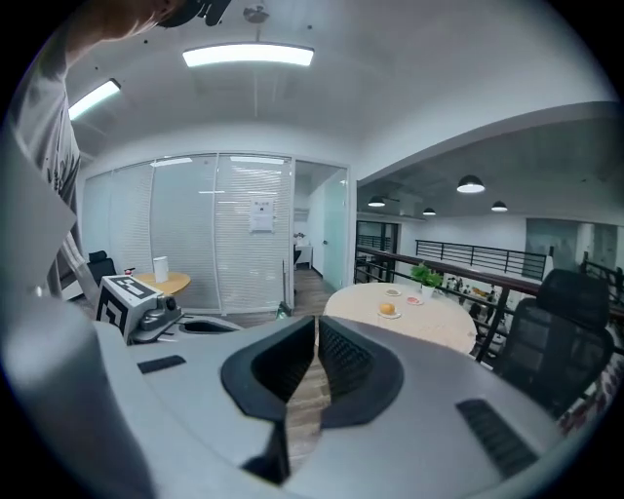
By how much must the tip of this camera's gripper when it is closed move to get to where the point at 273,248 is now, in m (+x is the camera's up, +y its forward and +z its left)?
(0.024, 2.002, 0.626)

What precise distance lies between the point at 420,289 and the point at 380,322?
0.720 m

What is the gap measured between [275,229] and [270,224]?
3.94 inches

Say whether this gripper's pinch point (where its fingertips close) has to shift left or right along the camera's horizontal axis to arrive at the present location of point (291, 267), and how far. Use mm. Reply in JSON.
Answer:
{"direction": "left", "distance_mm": 383}

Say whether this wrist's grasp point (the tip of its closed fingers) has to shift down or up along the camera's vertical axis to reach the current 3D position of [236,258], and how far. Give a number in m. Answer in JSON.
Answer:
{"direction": "down", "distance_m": 0.130}

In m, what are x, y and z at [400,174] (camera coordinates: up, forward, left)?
(2.555, 4.572, -2.997)

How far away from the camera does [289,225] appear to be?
7.060 ft

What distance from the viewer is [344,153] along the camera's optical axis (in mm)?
2287

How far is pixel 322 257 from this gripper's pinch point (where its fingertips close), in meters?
3.639

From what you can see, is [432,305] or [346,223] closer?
[432,305]

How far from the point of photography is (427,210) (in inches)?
221.34

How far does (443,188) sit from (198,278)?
26.519 feet

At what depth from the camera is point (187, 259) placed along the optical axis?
174.9 centimetres

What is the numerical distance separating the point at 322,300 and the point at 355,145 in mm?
2913

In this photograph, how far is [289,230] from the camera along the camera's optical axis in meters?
2.158

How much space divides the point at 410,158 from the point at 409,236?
7.107 m

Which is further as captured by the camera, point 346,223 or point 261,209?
point 346,223

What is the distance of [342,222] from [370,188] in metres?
3.806

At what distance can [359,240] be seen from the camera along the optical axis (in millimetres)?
7203

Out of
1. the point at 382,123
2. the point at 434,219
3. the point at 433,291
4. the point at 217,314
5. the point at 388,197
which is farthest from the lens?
the point at 434,219

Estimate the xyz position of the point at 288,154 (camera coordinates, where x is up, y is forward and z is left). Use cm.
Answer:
(139.8, 201.3, 43.5)

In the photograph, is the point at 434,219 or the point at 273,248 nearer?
the point at 273,248

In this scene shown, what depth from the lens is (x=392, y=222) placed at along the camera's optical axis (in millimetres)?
7091

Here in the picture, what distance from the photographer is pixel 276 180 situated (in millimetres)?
2036

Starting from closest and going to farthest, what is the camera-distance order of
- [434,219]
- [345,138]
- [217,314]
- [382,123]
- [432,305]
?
1. [432,305]
2. [382,123]
3. [217,314]
4. [345,138]
5. [434,219]

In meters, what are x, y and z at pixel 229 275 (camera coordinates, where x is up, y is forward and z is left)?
(-0.428, 1.947, 1.270)

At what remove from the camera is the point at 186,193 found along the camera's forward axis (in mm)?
1655
